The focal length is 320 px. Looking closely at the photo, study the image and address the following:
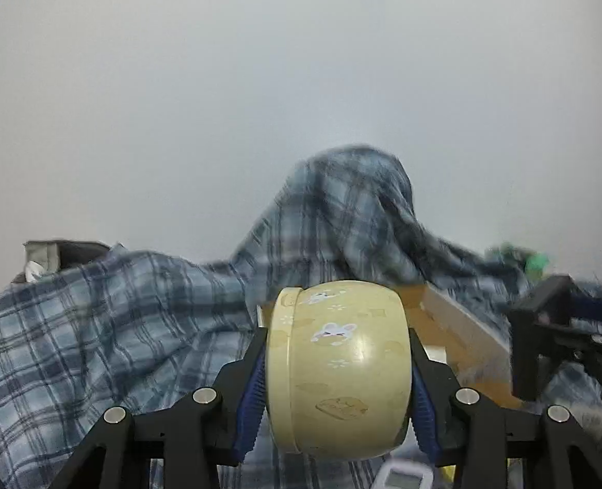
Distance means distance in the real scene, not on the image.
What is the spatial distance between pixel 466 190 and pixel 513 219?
6.61 inches

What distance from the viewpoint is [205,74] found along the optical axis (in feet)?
1.481

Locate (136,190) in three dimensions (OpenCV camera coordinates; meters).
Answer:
(-0.281, -0.092, 0.483)

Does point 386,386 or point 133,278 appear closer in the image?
point 386,386

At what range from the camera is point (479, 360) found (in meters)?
0.306

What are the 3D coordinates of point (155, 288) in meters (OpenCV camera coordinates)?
(-0.185, 0.053, 0.369)

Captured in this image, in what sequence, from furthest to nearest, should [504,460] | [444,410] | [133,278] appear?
1. [133,278]
2. [444,410]
3. [504,460]

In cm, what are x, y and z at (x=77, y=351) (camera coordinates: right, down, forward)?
(-24.8, 11.2, 26.8)

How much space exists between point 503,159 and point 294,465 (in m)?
0.678

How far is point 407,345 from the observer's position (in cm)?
9.1

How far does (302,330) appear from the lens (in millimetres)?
95

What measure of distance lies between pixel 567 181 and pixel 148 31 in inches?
40.10

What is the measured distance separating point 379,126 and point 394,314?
49.1 centimetres

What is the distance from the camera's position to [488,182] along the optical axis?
0.579 metres

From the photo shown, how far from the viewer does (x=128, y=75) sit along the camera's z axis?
16.83 inches

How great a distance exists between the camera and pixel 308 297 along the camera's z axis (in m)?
0.106

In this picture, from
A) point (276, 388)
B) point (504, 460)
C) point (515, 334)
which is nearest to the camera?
point (504, 460)

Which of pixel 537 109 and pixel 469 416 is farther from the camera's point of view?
pixel 537 109

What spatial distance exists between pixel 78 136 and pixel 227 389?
570 mm

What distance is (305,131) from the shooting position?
50.4 cm

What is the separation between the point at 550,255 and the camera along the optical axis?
2.190 feet

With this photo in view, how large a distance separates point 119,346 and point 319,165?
0.323 meters

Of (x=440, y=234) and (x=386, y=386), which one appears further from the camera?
(x=440, y=234)
